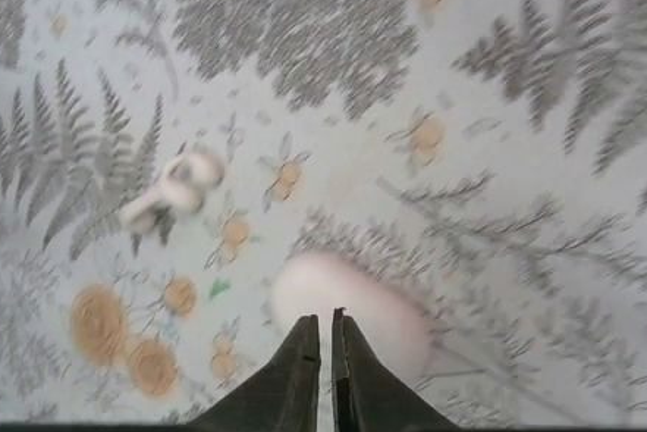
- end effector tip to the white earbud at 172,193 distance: 13.1 cm.
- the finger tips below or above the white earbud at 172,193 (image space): Below.
